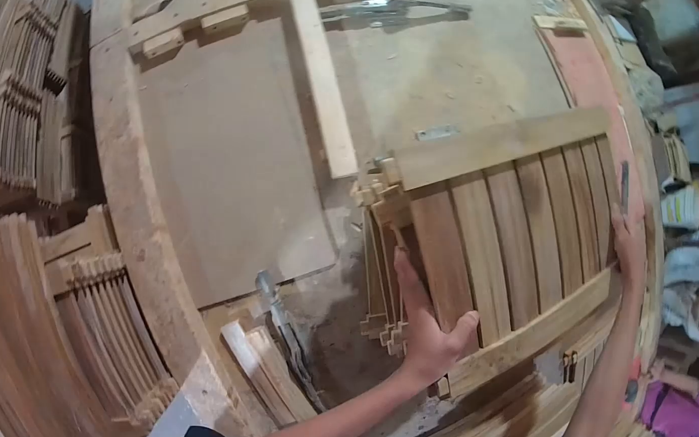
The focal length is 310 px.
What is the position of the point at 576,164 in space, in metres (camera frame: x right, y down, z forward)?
(0.339, -0.077, 0.367)

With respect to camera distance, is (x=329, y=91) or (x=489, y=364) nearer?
(x=489, y=364)

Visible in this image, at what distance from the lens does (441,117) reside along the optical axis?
1.992 feet

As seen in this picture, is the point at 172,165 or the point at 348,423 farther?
the point at 172,165

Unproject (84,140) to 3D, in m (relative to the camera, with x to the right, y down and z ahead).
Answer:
(-0.999, -0.294, 0.833)

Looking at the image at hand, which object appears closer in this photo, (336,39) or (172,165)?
(172,165)

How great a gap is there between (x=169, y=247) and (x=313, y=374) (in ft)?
1.185

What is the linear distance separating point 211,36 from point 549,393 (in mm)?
1073

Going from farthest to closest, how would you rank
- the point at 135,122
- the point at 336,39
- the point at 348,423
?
the point at 336,39 → the point at 135,122 → the point at 348,423

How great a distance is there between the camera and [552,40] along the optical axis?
0.656m

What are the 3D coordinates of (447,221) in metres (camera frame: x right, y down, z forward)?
(0.106, 0.004, 0.326)

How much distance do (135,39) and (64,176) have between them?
0.733m

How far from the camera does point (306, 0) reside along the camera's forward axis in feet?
1.643

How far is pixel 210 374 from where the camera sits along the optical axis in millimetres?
475

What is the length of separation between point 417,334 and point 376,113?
0.413 meters

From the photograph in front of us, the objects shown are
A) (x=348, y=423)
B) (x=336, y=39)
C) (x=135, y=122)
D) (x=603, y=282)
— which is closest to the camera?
(x=348, y=423)

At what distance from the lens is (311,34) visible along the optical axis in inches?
20.06

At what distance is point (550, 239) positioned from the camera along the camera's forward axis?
0.353 meters

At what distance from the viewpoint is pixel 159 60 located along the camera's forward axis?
18.94 inches

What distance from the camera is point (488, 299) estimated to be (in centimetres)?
33.6

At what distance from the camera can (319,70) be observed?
507 mm

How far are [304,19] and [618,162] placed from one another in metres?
0.958

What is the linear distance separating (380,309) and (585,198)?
405mm
